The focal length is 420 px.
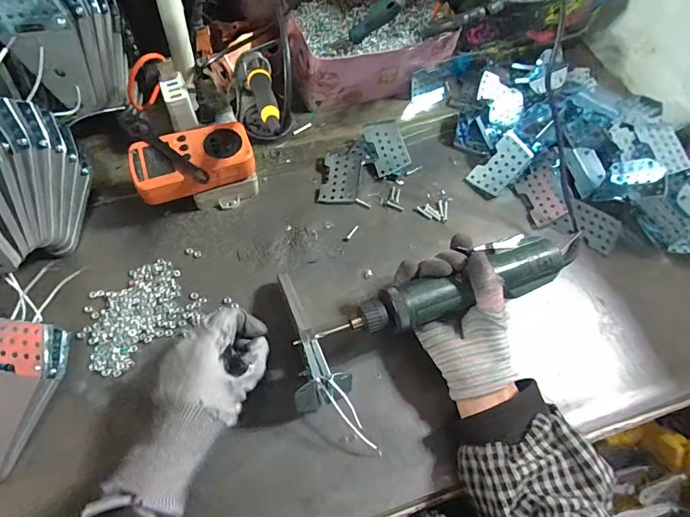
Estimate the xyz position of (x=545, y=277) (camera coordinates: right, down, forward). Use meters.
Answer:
(0.196, 0.018, 0.433)

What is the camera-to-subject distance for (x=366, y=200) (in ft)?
1.718

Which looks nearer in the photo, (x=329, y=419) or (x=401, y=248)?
(x=329, y=419)

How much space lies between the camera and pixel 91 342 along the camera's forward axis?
40.1 cm

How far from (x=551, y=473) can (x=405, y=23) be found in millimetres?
564

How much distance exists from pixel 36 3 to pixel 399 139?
399 mm

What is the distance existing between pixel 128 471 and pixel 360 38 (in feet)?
1.752

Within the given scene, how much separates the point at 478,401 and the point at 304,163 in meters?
0.338

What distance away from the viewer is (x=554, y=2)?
0.606 metres

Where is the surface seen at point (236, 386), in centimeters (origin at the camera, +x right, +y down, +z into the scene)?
(-8.8, 10.3, 33.5)

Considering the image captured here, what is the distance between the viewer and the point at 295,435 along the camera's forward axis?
0.398 m

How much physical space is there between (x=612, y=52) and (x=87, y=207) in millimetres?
830

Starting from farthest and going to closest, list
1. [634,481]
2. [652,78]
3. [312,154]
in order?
[634,481] → [652,78] → [312,154]

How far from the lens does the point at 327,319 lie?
444 millimetres

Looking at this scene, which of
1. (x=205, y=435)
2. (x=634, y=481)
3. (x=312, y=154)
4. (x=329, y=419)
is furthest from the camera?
(x=634, y=481)

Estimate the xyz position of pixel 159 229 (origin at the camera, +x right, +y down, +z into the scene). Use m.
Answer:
(-0.215, -0.034, 0.475)

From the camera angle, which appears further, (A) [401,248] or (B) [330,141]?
(B) [330,141]

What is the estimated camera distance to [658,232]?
552 mm

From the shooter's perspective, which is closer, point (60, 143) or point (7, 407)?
point (7, 407)

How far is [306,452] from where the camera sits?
15.45 inches

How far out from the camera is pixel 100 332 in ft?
1.331

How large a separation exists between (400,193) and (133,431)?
0.393m

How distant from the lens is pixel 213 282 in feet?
1.473
